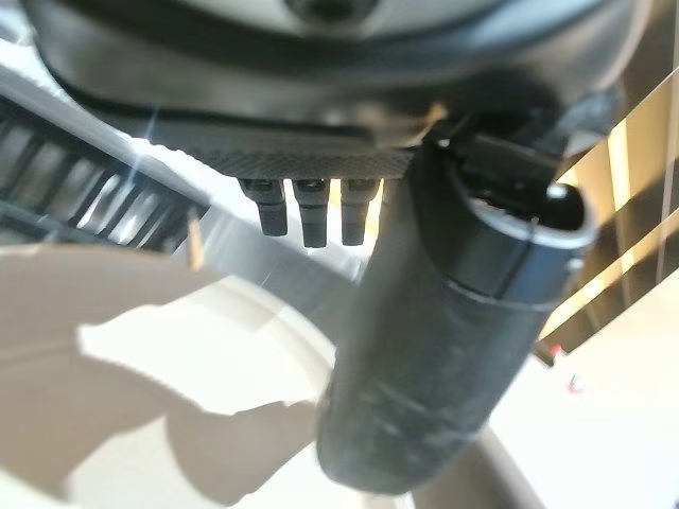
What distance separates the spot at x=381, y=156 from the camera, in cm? 7.2
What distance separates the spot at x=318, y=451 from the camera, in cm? 9.6
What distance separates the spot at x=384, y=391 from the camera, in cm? 6.8
